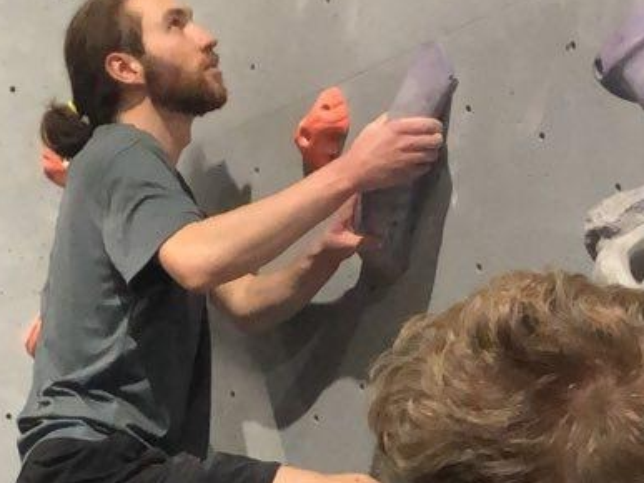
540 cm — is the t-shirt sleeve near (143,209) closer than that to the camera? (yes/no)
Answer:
yes
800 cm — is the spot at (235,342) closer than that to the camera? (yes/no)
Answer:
yes
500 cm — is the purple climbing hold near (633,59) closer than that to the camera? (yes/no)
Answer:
yes
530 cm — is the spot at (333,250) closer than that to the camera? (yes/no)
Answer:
yes
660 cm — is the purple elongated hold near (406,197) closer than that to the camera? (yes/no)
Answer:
yes
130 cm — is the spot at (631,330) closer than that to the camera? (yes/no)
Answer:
no
